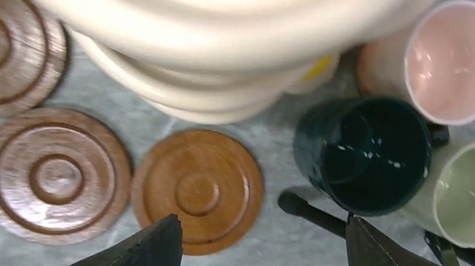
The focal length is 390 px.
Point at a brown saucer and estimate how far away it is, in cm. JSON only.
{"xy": [55, 169], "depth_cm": 30.5}
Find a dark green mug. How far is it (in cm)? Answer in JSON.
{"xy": [362, 150], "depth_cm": 35.9}
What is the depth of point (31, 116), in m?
0.288
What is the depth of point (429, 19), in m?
0.272
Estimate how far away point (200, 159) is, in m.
0.326
